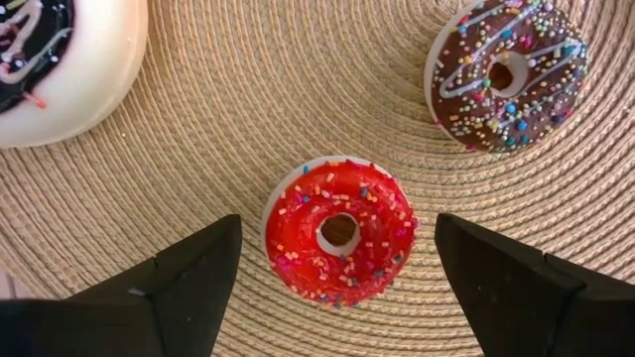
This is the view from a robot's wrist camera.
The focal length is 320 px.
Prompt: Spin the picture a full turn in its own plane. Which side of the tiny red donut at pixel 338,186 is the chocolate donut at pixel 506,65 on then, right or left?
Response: Right

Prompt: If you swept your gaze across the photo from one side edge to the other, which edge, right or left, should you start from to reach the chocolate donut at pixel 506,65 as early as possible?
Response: Right

